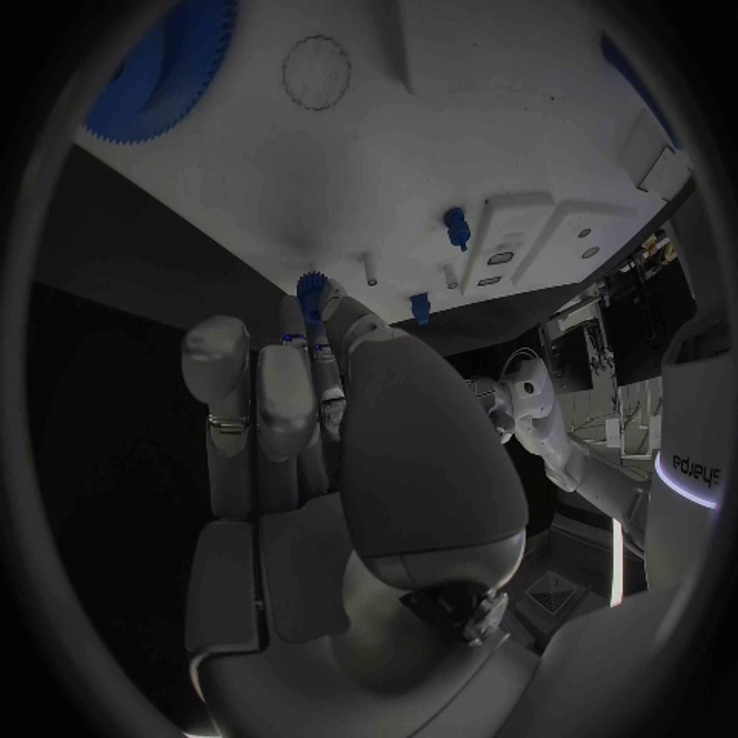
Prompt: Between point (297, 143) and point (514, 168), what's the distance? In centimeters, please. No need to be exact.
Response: Roughly 11 centimeters

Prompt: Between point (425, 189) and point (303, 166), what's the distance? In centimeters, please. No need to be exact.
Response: Roughly 7 centimeters

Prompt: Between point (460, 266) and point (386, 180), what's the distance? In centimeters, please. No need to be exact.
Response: Roughly 11 centimeters

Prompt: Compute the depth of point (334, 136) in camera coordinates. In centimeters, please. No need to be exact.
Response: Roughly 7 centimeters

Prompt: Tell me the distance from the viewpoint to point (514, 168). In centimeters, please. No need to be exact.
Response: Roughly 8 centimeters

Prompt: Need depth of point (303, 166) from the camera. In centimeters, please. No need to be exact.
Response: Roughly 7 centimeters

